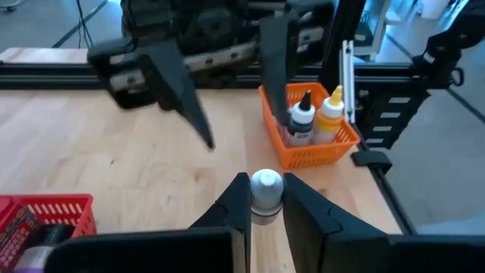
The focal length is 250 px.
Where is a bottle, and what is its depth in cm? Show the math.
Pixel: (298, 129)
Edge pixels: (296, 146), (303, 97)
Size in the image = sqrt((303 - 296)^2 + (146 - 97)^2) = 49 px
True size ≈ 7.0 cm
Depth = focal length * true size / size in the image = 250 * 7.0 / 49 = 35.7 cm
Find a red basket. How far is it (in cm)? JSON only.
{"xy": [57, 208], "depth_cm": 25.9}
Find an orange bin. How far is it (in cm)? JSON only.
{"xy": [322, 154], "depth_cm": 34.8}
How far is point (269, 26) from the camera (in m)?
0.167
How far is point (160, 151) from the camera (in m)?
0.383
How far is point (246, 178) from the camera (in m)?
0.101
